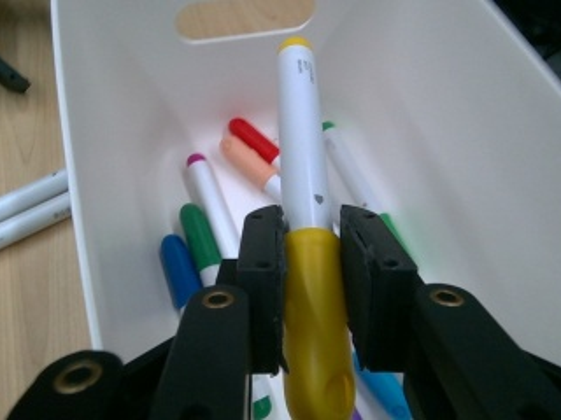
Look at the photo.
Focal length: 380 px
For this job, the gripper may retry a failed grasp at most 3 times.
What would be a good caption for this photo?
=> A black gripper holds a yellow-capped marker above a white bin of colored markers.
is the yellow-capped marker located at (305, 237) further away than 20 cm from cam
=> no
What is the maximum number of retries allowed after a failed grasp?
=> At most 3 retries are allowed.
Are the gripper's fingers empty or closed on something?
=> Closed on something
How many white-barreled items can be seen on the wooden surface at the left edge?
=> Two
